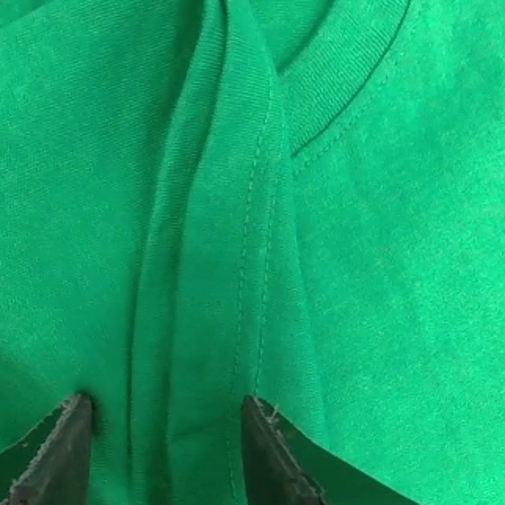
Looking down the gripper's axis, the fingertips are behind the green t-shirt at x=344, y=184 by 4.9 cm.
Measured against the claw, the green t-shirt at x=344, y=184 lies right.
